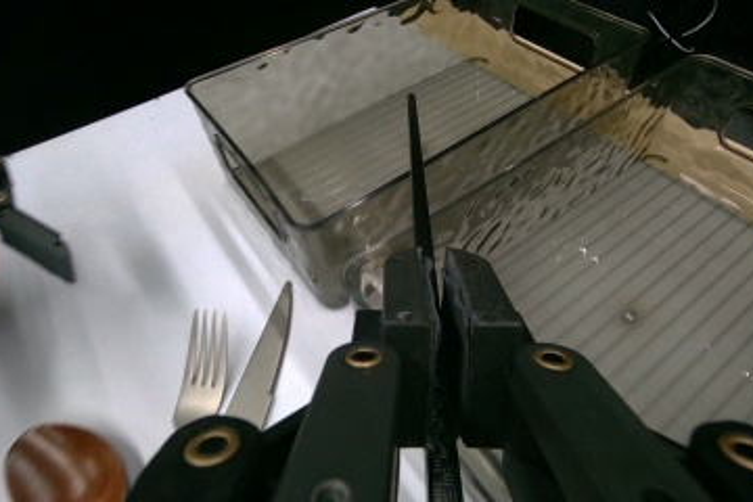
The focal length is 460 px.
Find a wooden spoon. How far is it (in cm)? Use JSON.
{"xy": [61, 463], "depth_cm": 20.4}
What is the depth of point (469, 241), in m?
0.24
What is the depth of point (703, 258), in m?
0.27
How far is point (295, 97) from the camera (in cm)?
33.8
